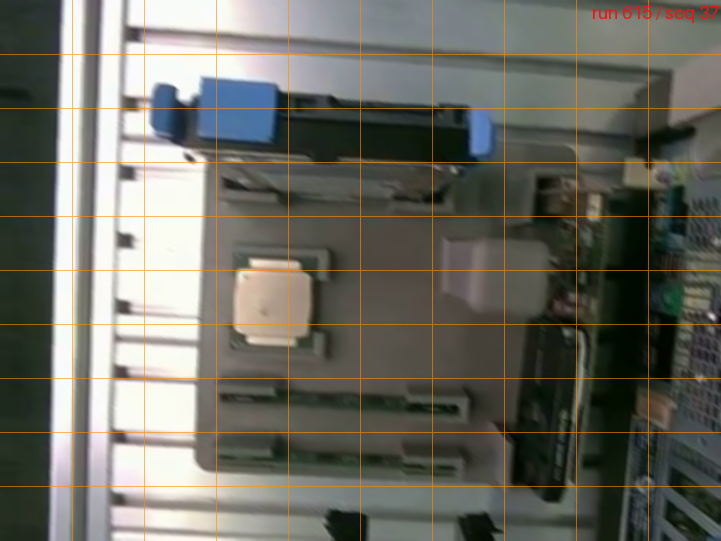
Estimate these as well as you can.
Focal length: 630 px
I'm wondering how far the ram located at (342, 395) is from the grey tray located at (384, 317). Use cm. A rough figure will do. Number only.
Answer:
5
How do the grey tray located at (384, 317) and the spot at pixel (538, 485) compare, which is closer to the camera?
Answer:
spot at pixel (538, 485)
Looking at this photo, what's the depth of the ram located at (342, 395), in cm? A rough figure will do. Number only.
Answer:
37
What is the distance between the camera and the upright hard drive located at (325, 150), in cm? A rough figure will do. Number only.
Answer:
22
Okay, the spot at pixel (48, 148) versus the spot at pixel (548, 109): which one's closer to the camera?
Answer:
spot at pixel (548, 109)
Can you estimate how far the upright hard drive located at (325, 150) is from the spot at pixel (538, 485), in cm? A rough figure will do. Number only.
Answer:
21
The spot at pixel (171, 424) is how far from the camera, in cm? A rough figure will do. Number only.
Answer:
38
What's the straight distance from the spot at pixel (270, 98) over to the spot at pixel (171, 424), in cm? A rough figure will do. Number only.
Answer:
24
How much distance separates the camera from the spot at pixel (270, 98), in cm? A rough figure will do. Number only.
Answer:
22
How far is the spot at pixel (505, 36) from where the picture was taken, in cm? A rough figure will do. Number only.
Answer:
38
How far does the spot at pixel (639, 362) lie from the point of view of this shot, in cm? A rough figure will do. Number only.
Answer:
37
